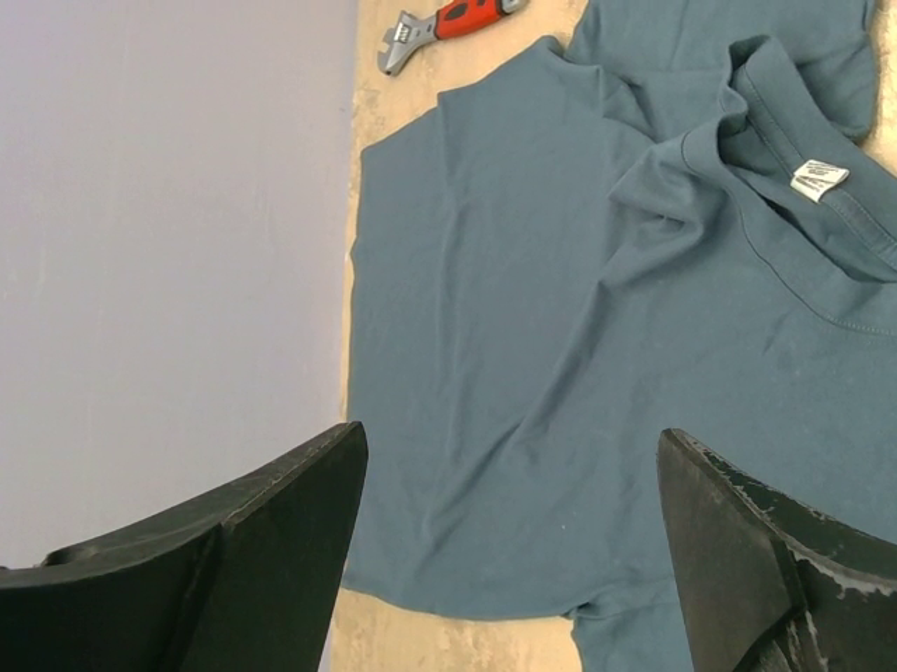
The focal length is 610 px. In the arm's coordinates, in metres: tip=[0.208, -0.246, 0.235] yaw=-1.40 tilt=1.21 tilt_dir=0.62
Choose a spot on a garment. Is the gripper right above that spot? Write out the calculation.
Garment: pixel (613, 293)
Going straight down, the gripper lands at: (862, 439)
Offset right in the picture ≈ -0.144 m
Offset up in the picture ≈ 0.096 m
Picture right, in the arm's axes = (cos(yaw), sin(yaw)) = (cos(-1.40), sin(-1.40)) = (0.170, -0.985)
Picture up, in the arm's axes = (-sin(yaw), cos(yaw)) = (0.985, 0.170)
Move = offset right × picture right + offset up × picture up = -0.144 × (0.170, -0.985) + 0.096 × (0.985, 0.170) = (0.070, 0.158) m
New position = tip + move = (0.208, -0.246) + (0.070, 0.158) = (0.278, -0.088) m
Length of the move = √(0.070² + 0.158²) = 0.173 m
Lined up (within 0.02 m)? 0.173 ≥ 0.02, so no
